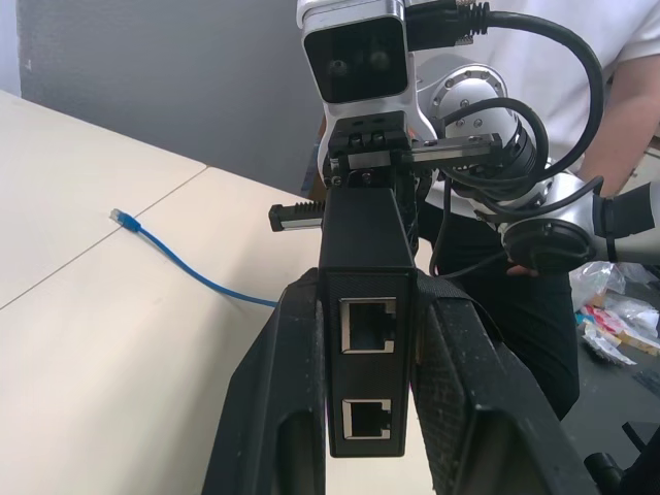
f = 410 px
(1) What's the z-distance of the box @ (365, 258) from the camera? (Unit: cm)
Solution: 8.7 cm
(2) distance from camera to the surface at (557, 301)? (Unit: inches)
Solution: 30.4 in
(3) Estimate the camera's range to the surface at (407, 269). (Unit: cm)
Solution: 8.3 cm
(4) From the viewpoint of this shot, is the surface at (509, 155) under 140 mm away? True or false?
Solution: False
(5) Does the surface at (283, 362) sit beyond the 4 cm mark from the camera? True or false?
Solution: True
